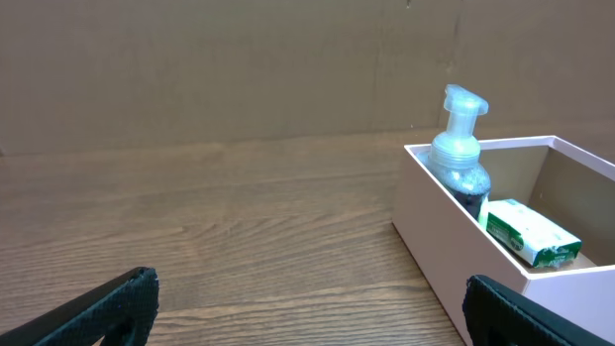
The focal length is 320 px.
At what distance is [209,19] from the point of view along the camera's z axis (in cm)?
49.9

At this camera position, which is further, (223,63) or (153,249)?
(223,63)

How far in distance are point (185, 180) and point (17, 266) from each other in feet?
0.686

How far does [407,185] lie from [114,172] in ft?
1.468

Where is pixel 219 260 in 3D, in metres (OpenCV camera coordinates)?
(-0.093, 0.092, 0.339)

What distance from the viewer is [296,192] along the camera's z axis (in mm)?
452

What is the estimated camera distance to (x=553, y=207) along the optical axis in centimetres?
36.9

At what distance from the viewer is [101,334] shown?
0.233ft

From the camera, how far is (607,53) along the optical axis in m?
0.635

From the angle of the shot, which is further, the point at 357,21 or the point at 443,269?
the point at 357,21

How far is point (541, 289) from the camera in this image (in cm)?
19.2

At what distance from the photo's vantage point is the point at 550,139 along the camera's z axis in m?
0.362

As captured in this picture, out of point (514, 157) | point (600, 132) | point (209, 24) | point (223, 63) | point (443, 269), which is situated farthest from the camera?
point (600, 132)

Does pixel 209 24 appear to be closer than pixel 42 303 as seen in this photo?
No

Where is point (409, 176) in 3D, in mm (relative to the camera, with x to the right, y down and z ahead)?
(103, 4, 323)

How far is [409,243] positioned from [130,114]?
49.6 cm

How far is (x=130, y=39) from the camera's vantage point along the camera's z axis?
1.627 ft

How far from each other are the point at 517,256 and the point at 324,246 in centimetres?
20.4

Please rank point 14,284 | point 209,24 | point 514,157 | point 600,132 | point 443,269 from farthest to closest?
point 600,132, point 209,24, point 514,157, point 14,284, point 443,269

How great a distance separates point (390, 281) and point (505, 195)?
0.204 meters

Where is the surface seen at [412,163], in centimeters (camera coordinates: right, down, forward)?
(10.3, -1.0, 31.5)

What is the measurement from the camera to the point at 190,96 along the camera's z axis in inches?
21.78

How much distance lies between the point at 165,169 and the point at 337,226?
0.303 meters
